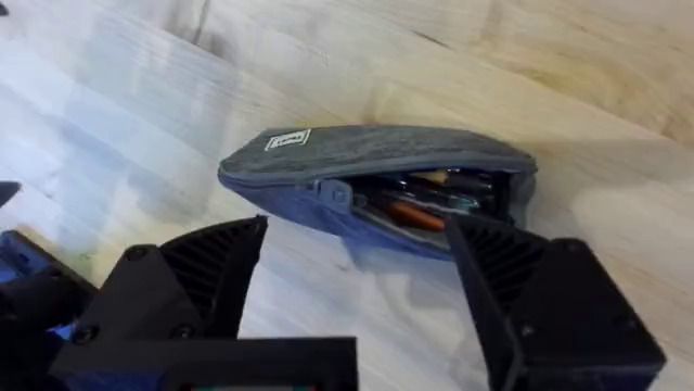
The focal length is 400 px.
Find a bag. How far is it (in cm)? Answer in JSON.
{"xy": [307, 178], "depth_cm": 25.9}
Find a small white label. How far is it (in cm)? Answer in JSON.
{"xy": [297, 137], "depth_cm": 31.6}
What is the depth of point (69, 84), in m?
0.435
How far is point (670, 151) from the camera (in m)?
0.283
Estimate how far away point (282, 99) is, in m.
0.366
